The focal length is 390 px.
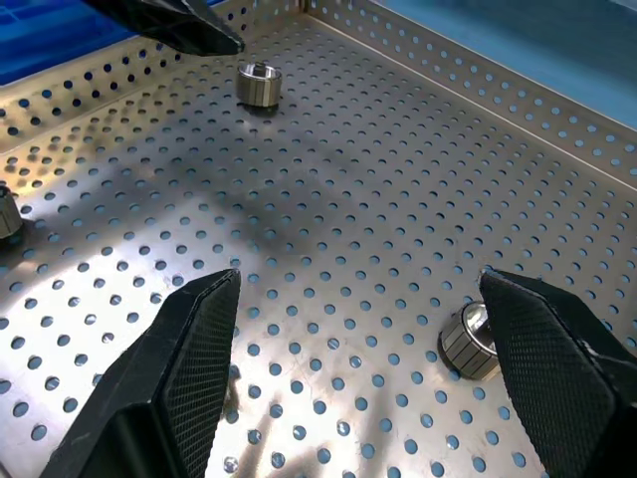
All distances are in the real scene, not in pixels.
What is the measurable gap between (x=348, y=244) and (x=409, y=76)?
205mm

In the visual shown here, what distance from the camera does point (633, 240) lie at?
279 millimetres

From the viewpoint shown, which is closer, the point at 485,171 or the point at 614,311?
the point at 614,311

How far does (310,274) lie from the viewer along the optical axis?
23.7 cm

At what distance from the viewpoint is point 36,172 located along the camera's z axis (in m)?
0.255

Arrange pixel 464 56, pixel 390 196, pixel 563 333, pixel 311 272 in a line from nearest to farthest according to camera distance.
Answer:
pixel 563 333
pixel 311 272
pixel 390 196
pixel 464 56

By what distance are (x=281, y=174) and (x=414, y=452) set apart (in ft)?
0.620

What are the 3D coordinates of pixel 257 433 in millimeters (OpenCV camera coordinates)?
(-26, 92, 185)

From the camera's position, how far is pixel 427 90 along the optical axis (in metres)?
0.355

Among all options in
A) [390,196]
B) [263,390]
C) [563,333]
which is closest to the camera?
[563,333]

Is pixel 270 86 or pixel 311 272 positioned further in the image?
pixel 270 86

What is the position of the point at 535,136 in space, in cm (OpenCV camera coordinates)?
(19.4, -8.9, 33.7)

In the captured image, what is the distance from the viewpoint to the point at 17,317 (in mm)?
200

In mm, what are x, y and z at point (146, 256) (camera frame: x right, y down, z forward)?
(-98, 10, 232)

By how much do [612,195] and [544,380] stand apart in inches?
12.19

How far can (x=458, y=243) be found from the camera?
26.2 centimetres

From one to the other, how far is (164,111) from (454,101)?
0.815ft

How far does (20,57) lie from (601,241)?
414mm

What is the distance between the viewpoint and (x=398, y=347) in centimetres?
21.8

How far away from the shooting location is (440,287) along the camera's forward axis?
0.798 feet

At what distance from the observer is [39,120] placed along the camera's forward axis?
27.0cm

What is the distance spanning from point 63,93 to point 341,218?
0.695 ft

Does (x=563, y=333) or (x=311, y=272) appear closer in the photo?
(x=563, y=333)
